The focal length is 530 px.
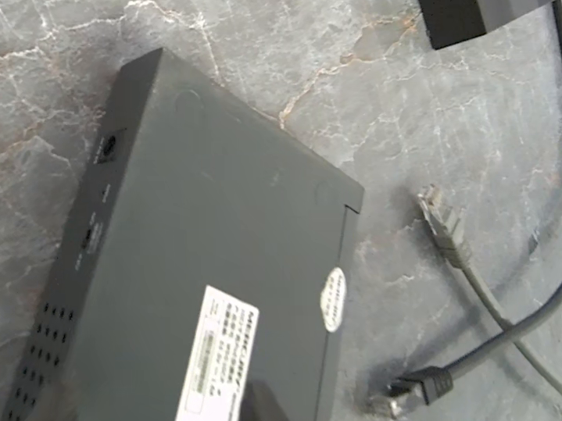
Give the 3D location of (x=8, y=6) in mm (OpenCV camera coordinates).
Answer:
(-78, -54, 134)

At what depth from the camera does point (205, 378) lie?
0.152 metres

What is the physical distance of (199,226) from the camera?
0.501 feet

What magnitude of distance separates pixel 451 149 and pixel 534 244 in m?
0.103

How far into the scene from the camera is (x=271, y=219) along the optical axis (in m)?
0.175

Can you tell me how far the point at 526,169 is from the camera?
1.290ft

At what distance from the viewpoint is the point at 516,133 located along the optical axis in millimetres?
386

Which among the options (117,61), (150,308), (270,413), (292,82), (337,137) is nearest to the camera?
(270,413)

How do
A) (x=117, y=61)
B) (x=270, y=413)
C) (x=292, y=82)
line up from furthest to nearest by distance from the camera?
(x=292, y=82) → (x=117, y=61) → (x=270, y=413)

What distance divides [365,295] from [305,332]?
74 mm

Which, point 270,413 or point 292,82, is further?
point 292,82

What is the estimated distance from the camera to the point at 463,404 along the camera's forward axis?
0.306 meters

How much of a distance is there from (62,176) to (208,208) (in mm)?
44

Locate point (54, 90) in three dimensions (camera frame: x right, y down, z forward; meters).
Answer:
(-0.067, -0.033, 0.144)

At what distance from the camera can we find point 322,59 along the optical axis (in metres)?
0.242

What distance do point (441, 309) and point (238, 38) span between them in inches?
6.61

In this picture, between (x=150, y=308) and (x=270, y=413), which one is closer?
(x=270, y=413)

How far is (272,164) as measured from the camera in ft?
0.578

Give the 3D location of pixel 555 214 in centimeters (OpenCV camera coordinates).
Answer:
(17.7, -0.3, 42.0)

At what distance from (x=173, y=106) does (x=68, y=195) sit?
0.040 meters

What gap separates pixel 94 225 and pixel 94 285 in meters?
0.016

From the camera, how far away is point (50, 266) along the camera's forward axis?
0.143 m

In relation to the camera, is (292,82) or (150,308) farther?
(292,82)
